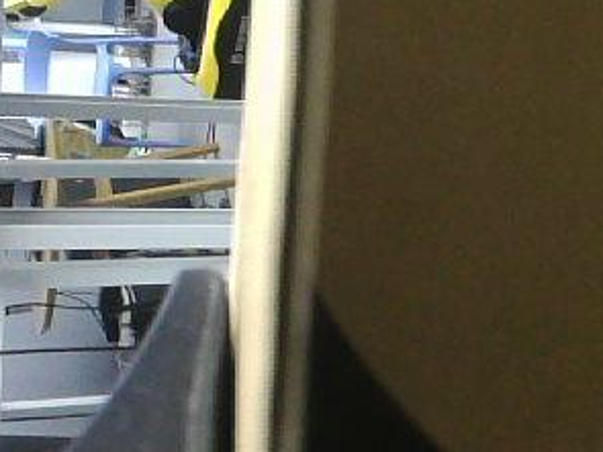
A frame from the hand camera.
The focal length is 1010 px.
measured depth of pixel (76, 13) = 180 inches.
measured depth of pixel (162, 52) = 174 inches.
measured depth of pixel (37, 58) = 168 inches.
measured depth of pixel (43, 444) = 81 inches.
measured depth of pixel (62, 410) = 105 inches.
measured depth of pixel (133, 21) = 179 inches.
